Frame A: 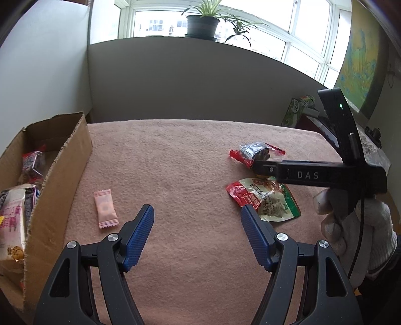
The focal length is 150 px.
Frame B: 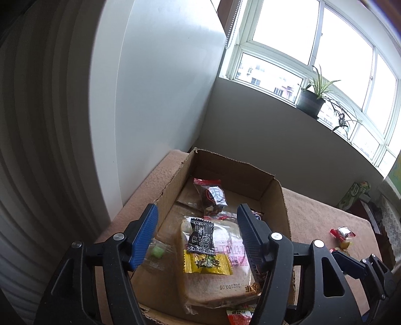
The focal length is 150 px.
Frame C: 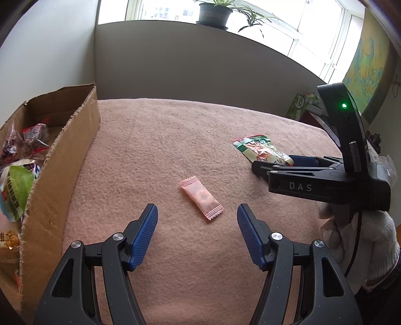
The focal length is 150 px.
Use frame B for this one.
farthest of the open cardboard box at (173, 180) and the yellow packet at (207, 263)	The open cardboard box.
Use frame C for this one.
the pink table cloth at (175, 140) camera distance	0.198 metres.
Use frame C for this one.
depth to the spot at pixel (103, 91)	0.558 metres.
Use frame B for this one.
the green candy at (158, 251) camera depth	0.163 metres.
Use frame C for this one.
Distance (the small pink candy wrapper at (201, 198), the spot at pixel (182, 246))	0.051 metres.
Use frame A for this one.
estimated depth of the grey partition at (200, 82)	0.627 metres.
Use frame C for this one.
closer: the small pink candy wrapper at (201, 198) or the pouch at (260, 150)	The small pink candy wrapper.
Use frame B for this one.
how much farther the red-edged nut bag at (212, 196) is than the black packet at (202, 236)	0.076 metres.
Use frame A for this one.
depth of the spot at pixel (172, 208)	0.160 metres.
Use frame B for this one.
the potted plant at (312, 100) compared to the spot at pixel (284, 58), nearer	The potted plant at (312, 100).
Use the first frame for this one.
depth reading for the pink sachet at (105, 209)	0.139 metres.
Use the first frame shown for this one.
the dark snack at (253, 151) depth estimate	0.199 metres.
